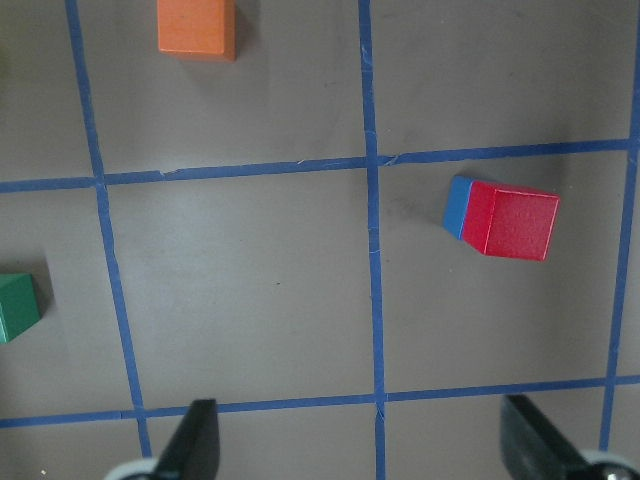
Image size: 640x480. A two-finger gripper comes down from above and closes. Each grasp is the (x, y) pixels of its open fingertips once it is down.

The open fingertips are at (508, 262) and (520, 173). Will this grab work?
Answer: Yes

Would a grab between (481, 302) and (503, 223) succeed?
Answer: No

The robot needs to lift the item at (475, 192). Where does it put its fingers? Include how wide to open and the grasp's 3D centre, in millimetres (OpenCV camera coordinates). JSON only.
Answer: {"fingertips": [[492, 269], [519, 164]], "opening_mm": 84, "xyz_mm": [143, -17, 363]}

